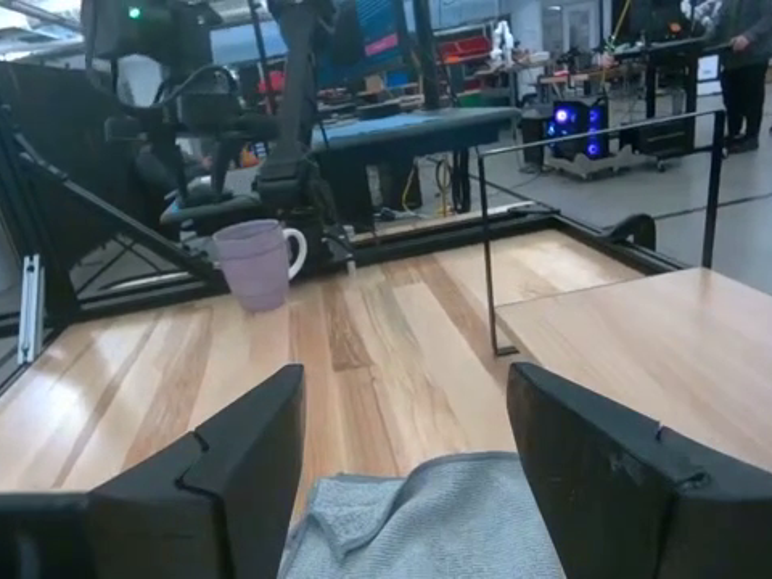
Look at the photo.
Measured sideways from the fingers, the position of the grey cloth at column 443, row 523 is 3.5 centimetres to the right.
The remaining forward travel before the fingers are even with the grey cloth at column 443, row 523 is 12.3 centimetres.
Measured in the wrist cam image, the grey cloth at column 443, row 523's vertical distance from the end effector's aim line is 15.9 centimetres down.
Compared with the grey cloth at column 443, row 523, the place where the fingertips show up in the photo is higher.
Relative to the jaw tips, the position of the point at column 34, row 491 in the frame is lower.
